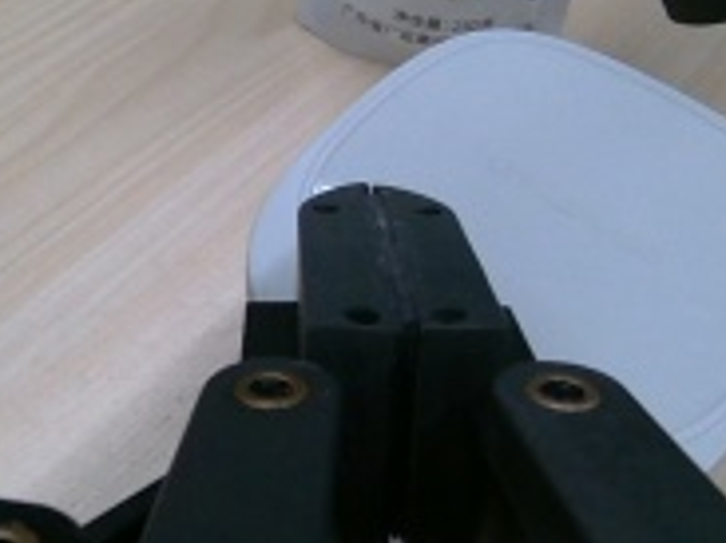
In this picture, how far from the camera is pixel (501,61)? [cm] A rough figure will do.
15

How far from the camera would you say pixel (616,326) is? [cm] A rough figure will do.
11

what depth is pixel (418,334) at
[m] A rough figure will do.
0.08

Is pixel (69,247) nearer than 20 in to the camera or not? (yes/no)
yes

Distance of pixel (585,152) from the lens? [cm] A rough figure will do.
13

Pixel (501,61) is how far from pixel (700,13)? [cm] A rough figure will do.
5

